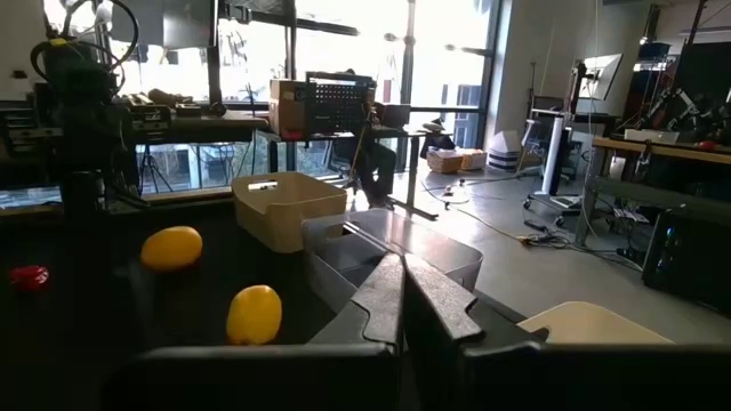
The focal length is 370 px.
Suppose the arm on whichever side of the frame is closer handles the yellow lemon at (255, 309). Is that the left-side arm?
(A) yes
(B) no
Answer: (A)
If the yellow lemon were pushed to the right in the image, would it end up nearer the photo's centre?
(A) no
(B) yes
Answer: (B)
